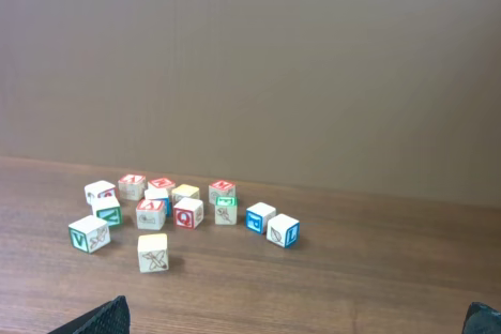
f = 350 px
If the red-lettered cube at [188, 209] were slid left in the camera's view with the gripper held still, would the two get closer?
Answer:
no
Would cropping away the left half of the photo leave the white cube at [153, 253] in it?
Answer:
no
